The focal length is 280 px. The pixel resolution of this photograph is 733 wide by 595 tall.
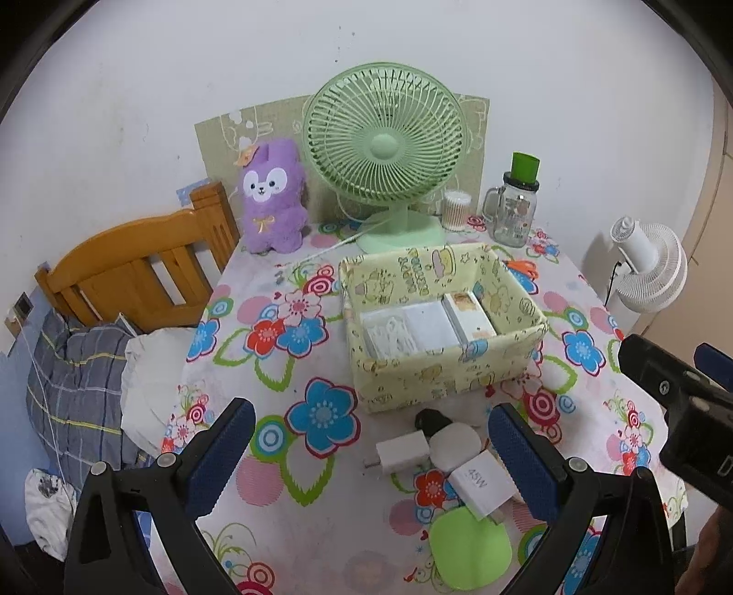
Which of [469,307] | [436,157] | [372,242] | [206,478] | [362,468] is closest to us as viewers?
[206,478]

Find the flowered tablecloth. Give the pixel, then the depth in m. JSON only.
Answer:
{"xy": [284, 504], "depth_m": 0.229}

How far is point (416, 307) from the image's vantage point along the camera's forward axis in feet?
1.26

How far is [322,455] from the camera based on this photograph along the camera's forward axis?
10.50 inches

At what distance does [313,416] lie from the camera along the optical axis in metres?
0.30

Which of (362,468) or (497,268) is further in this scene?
(497,268)

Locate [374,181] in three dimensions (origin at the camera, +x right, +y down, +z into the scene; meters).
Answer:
(0.006, -0.184, 0.340)

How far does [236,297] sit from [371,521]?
39.2cm

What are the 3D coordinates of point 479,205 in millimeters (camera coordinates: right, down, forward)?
(256, -269, 587)

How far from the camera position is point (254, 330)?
1.254 feet

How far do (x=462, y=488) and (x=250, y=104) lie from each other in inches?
26.23

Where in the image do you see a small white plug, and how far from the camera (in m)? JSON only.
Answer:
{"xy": [403, 453], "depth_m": 0.230}

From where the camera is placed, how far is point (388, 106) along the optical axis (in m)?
0.26

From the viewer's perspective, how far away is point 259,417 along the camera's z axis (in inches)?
11.64

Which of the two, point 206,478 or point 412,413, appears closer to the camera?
point 206,478

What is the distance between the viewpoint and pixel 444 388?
0.906 feet

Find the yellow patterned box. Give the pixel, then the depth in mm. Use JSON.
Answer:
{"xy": [440, 371], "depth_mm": 241}

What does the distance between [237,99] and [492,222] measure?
569 millimetres

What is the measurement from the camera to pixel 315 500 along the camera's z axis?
9.19 inches

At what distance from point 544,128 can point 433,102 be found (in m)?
0.41
